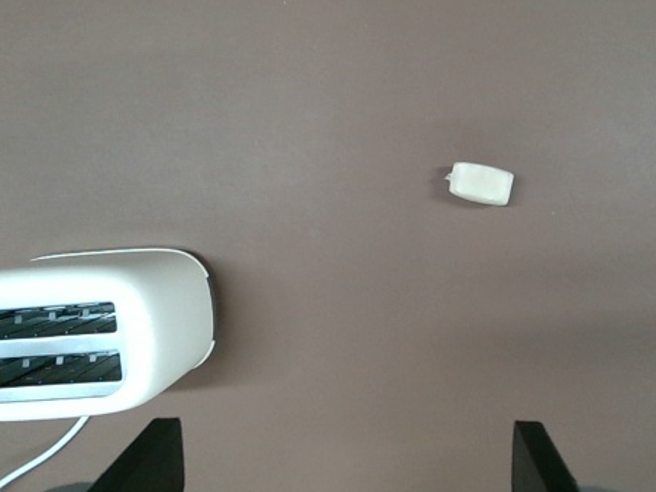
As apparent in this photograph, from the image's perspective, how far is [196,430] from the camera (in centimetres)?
64.6

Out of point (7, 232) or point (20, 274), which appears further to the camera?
point (7, 232)

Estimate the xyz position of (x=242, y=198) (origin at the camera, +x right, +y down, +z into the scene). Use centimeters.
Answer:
(-9.1, -5.1, 62.1)

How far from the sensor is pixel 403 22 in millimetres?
588

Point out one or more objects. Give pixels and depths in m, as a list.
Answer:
- small cream bun (481, 183): 0.556 m
- cream two-slot toaster (61, 332): 0.545 m

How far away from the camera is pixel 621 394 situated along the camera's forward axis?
1.930 ft

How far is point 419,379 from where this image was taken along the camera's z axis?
61.3 centimetres

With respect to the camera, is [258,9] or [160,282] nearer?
[160,282]

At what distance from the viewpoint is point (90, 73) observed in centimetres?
63.0

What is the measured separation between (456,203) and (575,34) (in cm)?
21.9

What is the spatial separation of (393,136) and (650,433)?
434 mm

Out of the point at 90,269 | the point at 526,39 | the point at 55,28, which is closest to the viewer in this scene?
the point at 90,269

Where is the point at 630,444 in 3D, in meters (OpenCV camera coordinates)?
(0.335, 0.221, 0.591)

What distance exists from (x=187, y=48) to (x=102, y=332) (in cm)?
30.7

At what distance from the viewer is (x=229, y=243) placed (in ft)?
2.05

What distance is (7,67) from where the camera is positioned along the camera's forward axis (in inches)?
25.19

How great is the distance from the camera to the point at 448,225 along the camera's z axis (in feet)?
1.96

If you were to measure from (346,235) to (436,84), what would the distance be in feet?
0.61
